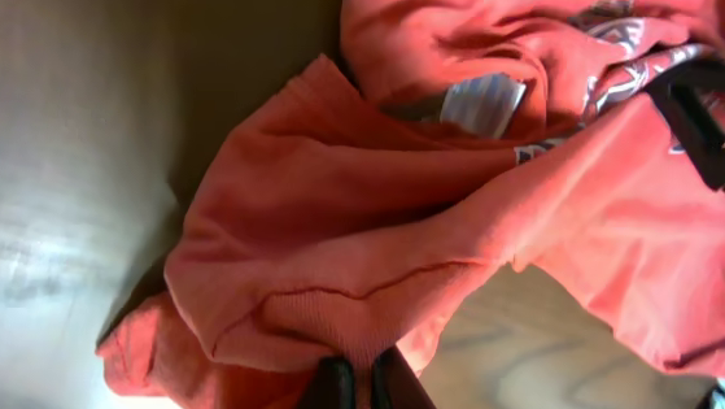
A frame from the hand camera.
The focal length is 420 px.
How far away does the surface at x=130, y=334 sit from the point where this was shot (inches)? 6.2 in.
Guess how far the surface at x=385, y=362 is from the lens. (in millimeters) 80 mm.
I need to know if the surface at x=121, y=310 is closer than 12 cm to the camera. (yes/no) No.
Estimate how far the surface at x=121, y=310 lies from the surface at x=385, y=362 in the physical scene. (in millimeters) 135 mm.
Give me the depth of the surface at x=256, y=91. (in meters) 0.173 m.
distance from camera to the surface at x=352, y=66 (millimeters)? 188 mm.
